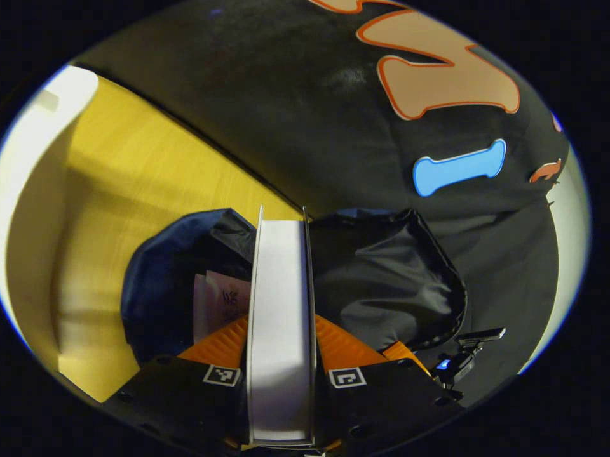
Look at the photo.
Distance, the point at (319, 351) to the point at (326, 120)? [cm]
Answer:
around 28.8cm
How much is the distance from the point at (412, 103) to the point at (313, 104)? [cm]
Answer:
around 14.2cm
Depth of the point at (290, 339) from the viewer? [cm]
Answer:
around 9.1cm
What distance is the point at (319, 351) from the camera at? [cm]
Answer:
around 8.6cm
